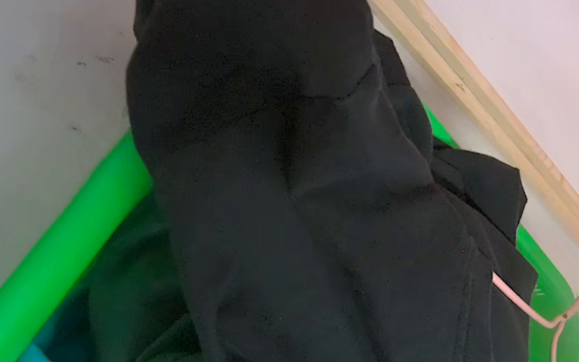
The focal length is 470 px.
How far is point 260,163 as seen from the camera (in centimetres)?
18.8

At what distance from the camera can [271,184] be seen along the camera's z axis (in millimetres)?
188

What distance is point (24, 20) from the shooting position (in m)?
0.292

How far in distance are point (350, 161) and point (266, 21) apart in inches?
2.09

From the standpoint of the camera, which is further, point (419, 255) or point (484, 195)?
point (484, 195)

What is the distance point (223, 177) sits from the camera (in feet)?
0.617

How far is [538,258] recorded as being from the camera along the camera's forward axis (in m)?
0.331

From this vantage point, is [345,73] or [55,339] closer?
[345,73]

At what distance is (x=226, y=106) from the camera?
0.624ft

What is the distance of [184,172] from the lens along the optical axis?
191 mm

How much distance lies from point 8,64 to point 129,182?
0.115 meters

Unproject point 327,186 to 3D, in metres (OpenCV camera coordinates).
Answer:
(0.016, 0.002, 0.187)

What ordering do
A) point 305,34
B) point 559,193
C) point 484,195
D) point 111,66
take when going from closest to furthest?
1. point 305,34
2. point 484,195
3. point 111,66
4. point 559,193

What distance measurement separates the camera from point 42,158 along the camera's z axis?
0.953 ft

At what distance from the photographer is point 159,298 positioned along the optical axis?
21.6cm

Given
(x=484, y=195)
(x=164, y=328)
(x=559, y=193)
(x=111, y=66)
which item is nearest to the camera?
(x=164, y=328)

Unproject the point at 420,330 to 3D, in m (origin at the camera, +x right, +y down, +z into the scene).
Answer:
(0.055, 0.060, 0.190)

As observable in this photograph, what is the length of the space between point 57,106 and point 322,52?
0.170 meters

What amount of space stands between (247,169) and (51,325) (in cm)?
10.0

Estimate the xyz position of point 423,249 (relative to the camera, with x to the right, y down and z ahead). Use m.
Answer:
(0.057, 0.027, 0.194)

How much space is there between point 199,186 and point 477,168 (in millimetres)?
171

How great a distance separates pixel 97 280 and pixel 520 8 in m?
0.461

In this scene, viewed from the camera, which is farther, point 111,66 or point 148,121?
point 111,66
